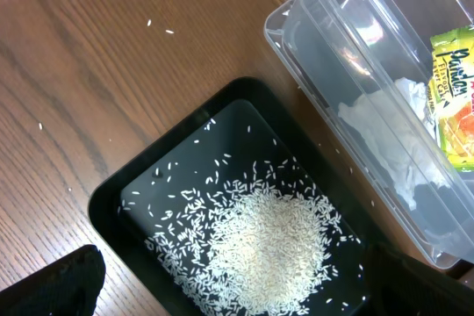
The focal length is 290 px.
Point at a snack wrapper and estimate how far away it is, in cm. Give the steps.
Pixel: (466, 89)
Opposite edges: (460, 28), (471, 170)
Apparent size = sqrt((471 - 460)^2 + (170 - 28)^2) = 142 px
True size ≈ 13.1 cm
Depth = focal length * true size / apparent size = 290 * 13.1 / 142 = 26.8 cm
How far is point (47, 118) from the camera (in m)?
0.263
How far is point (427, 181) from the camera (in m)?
0.232
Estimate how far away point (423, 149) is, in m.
0.210
